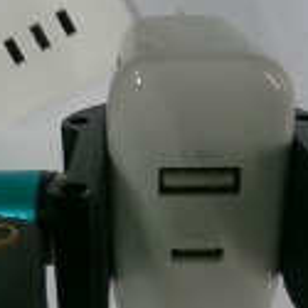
Q1. Length of the straight line joining the point at (119, 198) and the white usb charger at (201, 188)?
A1. I'd say 15 millimeters.

Q2. What depth does the camera see the point at (119, 198) at?
A2. It's roughly 96 millimeters from the lens.

Q3. What's the camera's distance to the white usb charger at (201, 188)?
A3. 95 millimeters.

Q4. The point at (304, 284) — depth?
A4. Maybe 92 millimeters.

Q5. the depth at the point at (176, 94)?
A5. Estimated at 90 millimeters.

